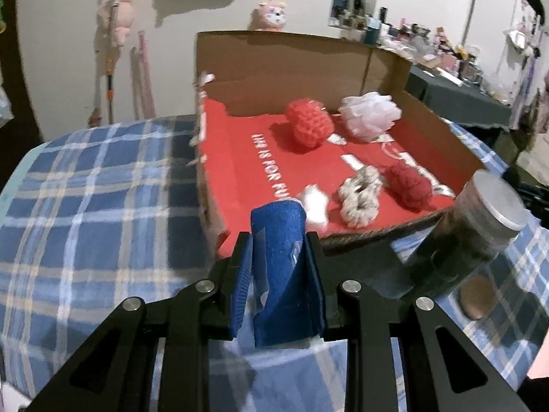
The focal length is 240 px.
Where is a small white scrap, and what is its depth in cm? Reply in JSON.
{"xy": [313, 202], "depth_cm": 22.7}
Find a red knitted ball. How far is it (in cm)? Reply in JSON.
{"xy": [309, 122], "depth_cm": 29.8}
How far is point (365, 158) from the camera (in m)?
0.333
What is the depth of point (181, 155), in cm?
29.1
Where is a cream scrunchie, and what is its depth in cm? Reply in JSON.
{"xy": [359, 195], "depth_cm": 23.5}
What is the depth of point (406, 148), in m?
0.374
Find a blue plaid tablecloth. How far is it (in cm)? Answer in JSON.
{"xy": [81, 209], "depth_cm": 20.4}
